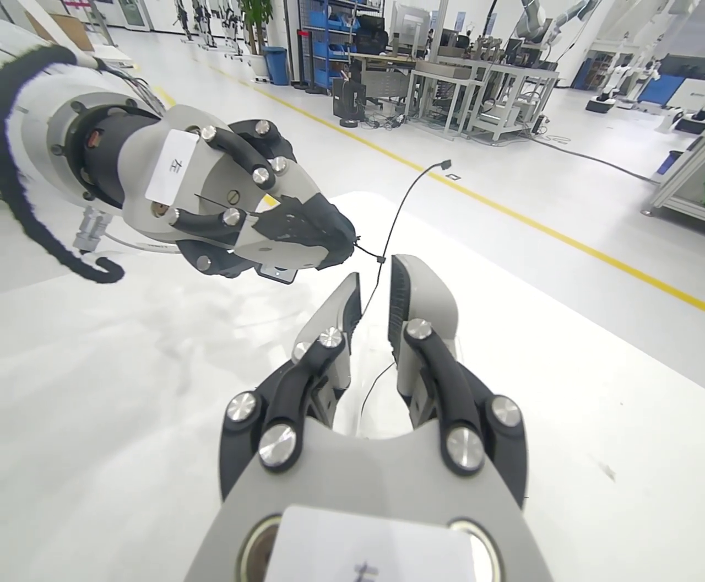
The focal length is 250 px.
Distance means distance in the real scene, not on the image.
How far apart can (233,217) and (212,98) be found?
4674mm

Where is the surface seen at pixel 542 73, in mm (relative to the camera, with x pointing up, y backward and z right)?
(2402, -2959, 2034)

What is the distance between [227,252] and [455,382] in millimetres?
139

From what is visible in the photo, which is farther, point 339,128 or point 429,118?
point 429,118

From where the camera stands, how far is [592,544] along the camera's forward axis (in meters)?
0.179

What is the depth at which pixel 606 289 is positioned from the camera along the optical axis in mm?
1445

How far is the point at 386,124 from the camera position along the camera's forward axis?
3.540m

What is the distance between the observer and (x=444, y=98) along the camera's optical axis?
3653 mm

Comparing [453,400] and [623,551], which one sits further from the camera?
[623,551]

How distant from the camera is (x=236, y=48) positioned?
5.043 metres

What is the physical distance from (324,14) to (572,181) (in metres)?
4.328

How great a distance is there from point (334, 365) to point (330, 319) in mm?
18

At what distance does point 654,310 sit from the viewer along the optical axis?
135.7cm

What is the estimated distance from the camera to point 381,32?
11.582 ft

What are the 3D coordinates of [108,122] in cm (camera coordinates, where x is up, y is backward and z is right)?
(8.8, -14.5, -15.7)

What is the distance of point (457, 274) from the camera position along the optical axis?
0.385 m

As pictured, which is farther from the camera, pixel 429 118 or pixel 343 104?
pixel 429 118

